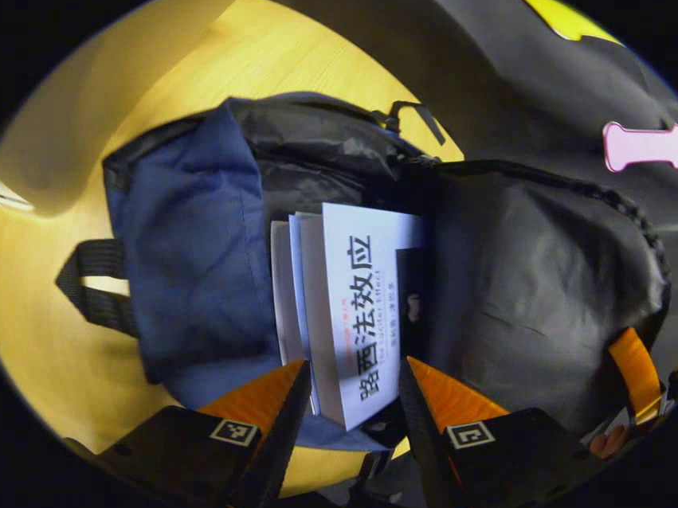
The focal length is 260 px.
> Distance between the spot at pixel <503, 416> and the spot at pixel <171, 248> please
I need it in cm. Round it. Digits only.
19
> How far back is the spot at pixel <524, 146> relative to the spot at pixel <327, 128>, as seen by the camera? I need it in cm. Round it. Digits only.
16
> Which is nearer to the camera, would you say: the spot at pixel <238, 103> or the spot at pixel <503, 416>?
spot at pixel <503, 416>
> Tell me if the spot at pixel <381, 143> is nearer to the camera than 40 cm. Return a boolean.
true
